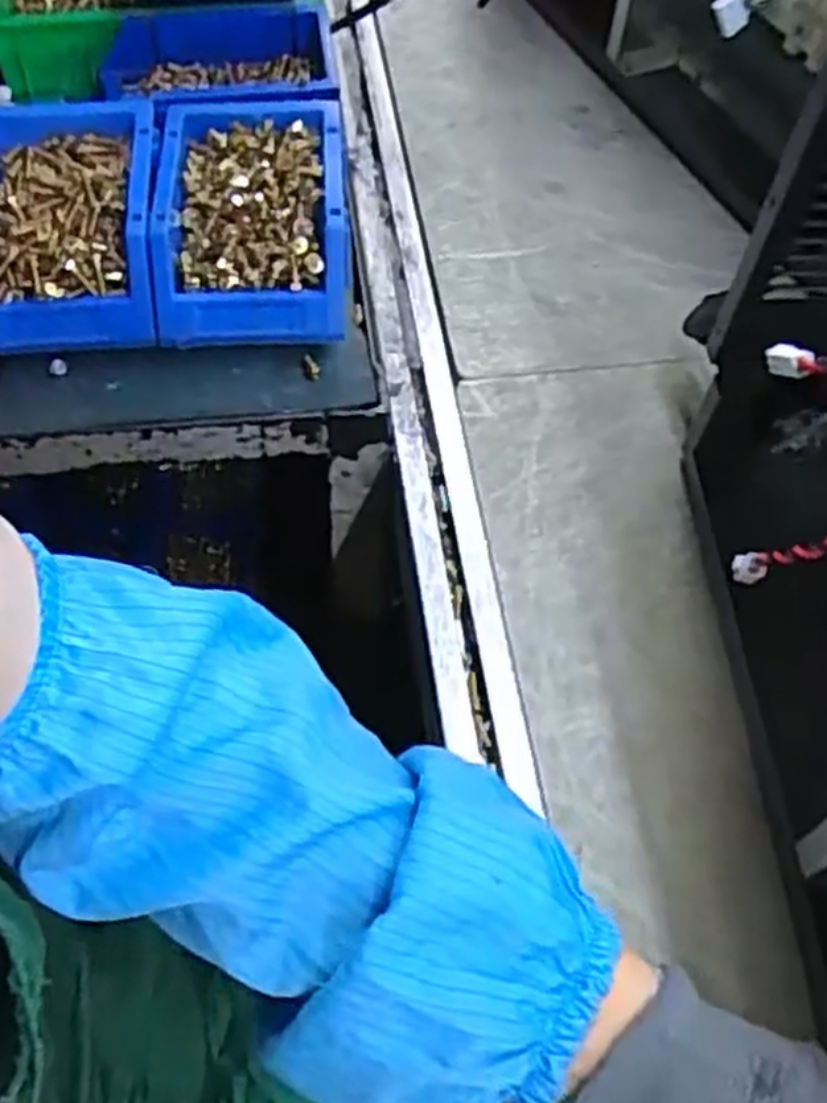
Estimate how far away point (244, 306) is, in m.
0.539
